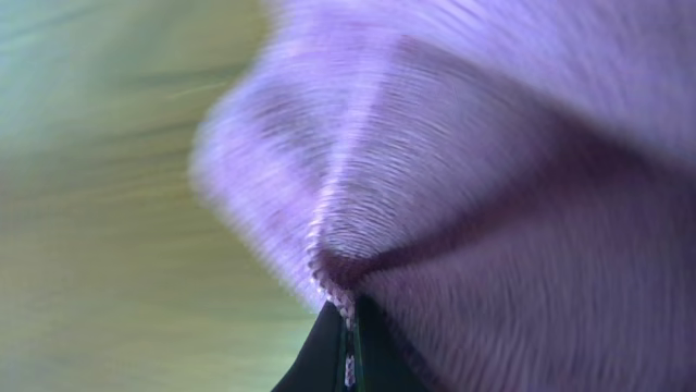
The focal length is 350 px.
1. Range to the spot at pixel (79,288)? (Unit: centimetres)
About 17.8 centimetres.
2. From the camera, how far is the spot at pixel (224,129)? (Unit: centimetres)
About 13.7 centimetres.
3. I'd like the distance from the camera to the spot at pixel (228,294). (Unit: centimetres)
About 13.3 centimetres.
